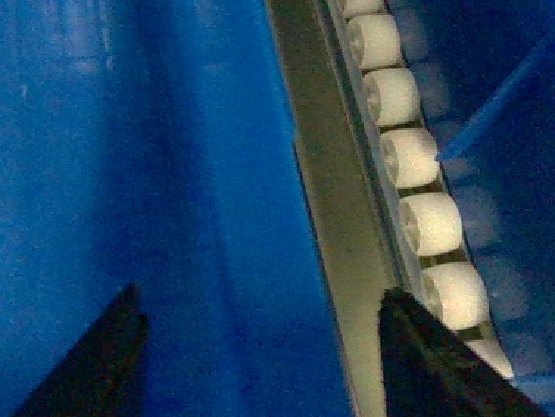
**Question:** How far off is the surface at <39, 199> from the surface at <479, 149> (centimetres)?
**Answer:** A string stretched from the surface at <479, 149> to the surface at <39, 199> would measure 19.5 centimetres.

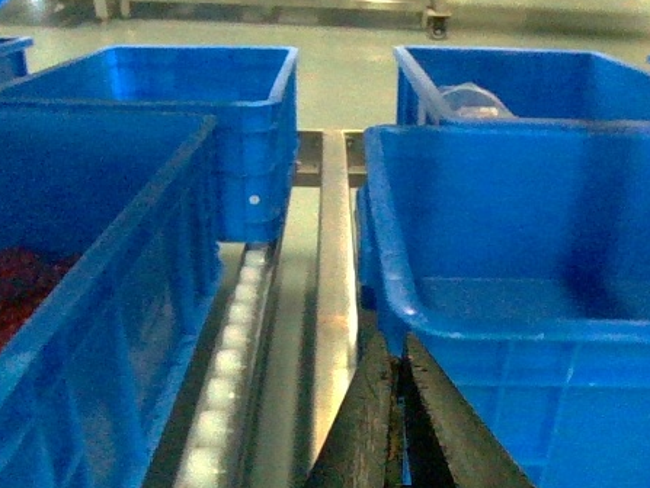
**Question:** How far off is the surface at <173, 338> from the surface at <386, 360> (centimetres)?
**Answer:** A string stretched from the surface at <386, 360> to the surface at <173, 338> would measure 40.2 centimetres.

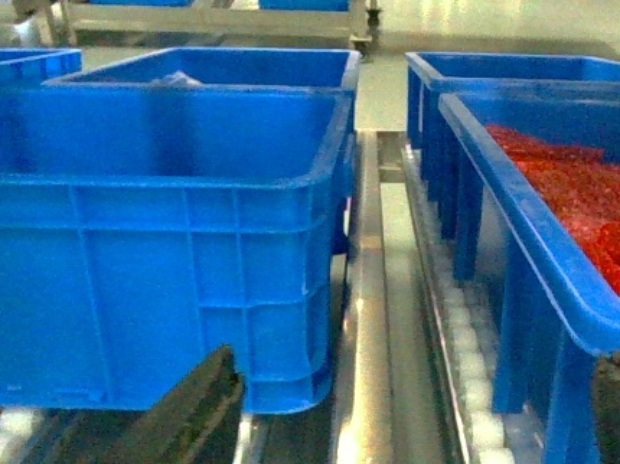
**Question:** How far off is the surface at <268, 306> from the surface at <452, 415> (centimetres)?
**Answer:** A string stretched from the surface at <452, 415> to the surface at <268, 306> would measure 17.1 centimetres.

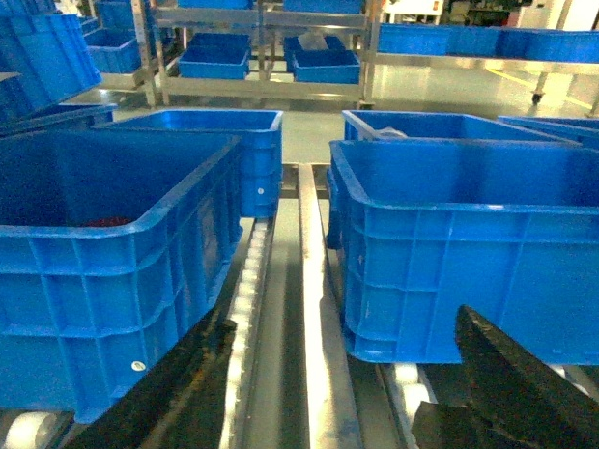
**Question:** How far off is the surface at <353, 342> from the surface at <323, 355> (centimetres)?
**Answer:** A string stretched from the surface at <323, 355> to the surface at <353, 342> would measure 3.6 centimetres.

